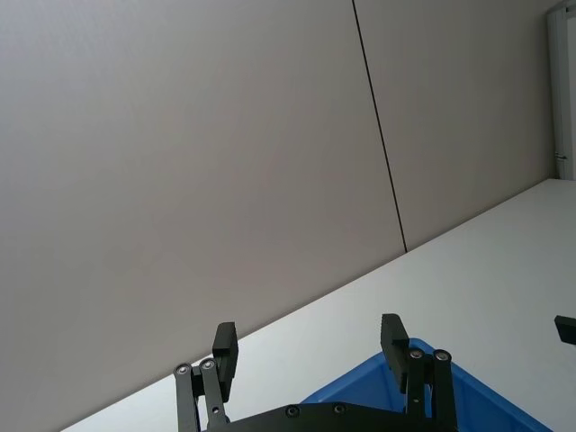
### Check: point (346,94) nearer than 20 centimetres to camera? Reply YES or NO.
NO

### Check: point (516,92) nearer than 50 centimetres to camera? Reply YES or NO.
NO

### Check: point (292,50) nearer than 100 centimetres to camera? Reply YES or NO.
YES

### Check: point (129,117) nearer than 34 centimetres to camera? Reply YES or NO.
NO

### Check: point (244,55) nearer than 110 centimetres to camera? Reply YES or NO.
YES

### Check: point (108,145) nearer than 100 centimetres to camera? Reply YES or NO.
YES

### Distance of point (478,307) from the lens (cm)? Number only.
48.5

